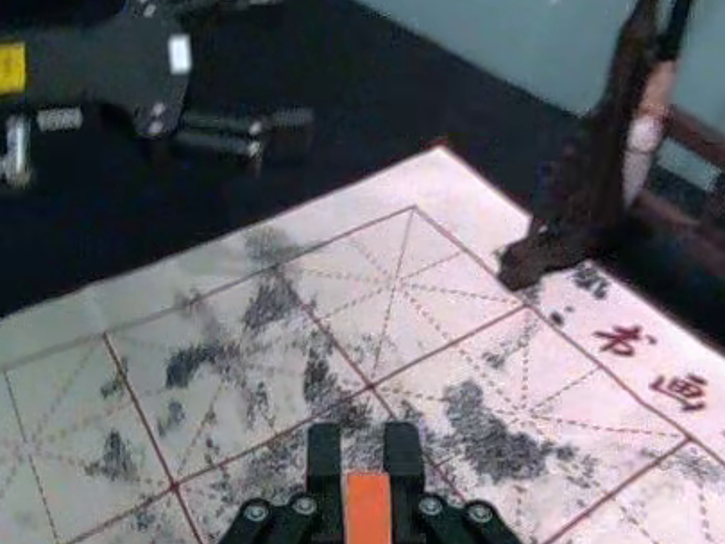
Estimate, in the real 3D scene, the distance from the spot at <602, 15> to the spot at <6, 83>.
36 cm
Let me check the distance from the spot at <22, 498> to the spot at <49, 290>.
13 cm
Estimate the camera's range to the spot at <108, 174>.
46 cm
Is the spot at <414, 172> more remote from the camera than the spot at <6, 83>?
Yep
Report the depth value at the spot at <344, 253>.
40 cm
Camera-wise, the spot at <602, 15> or the spot at <22, 498>, which is closer?
The spot at <22, 498>
Not the pixel distance, the real one: how far is the spot at <344, 253> from the spot at <108, 174>?
18 cm
